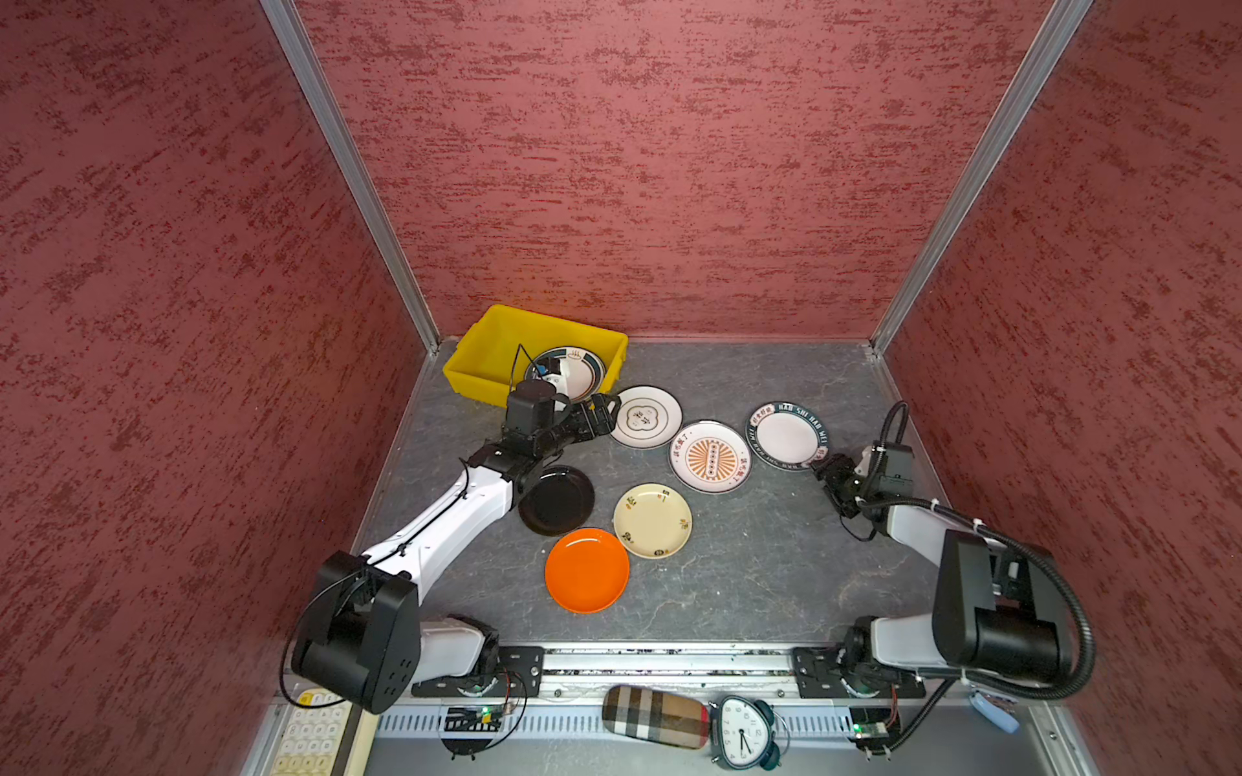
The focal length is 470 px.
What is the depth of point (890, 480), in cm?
73.8
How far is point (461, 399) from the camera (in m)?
1.120
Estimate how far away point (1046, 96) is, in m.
0.797
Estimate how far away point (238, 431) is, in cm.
66.3
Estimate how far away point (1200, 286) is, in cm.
56.7
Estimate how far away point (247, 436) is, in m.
0.678
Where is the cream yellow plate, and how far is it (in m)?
(651, 520), 0.916 m
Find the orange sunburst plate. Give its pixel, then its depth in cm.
(707, 456), 101.9 cm
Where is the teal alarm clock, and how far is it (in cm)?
(743, 737), 66.4 cm
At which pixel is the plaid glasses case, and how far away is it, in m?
(653, 716), 0.684 m
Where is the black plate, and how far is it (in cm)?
(556, 493), 93.3 cm
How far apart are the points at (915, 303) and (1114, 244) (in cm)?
47.9
